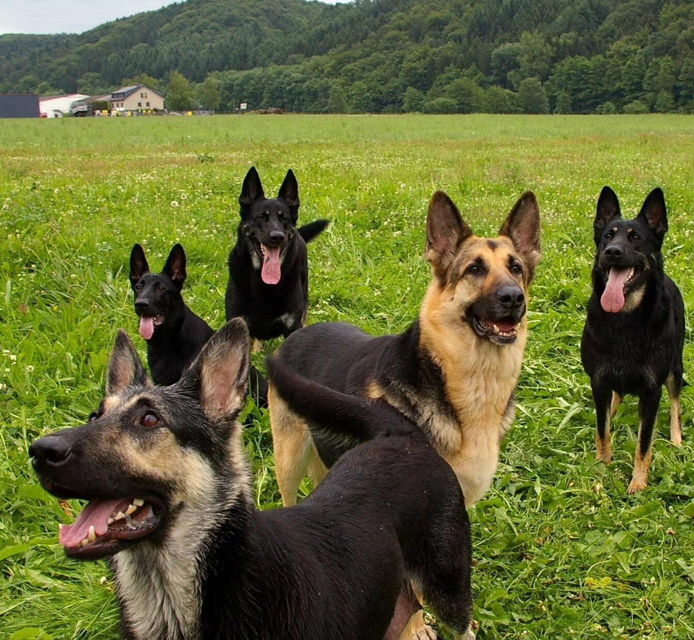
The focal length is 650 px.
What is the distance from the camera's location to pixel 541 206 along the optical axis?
1119 cm

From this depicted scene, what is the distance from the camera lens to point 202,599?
219 centimetres

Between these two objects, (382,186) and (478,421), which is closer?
(478,421)

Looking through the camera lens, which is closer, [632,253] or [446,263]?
[446,263]

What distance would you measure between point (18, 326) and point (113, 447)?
181 inches

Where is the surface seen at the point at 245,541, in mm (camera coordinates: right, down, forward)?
(-355, 771, 2245)

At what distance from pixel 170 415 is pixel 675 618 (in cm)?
289

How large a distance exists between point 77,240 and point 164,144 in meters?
21.8

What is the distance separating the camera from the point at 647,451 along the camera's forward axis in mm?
4603

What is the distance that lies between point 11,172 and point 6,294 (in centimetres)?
932

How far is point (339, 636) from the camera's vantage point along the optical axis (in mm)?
2353

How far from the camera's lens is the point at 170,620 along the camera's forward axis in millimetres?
2188

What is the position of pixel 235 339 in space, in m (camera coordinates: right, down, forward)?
(-0.42, 0.07, 2.44)

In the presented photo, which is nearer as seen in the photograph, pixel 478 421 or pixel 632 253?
pixel 478 421

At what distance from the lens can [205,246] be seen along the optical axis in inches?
328

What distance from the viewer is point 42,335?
5847mm

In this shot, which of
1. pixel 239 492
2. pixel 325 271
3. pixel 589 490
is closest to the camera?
pixel 239 492

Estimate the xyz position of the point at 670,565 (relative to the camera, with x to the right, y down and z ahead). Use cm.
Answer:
(190, 144, 376)

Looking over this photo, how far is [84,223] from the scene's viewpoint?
8675 millimetres

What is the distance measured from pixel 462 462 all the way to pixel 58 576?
7.70ft

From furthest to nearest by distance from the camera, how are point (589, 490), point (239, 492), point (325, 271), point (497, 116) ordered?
point (497, 116) > point (325, 271) > point (589, 490) > point (239, 492)

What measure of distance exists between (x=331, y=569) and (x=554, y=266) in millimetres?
6486

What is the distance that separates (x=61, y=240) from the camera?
7785 mm
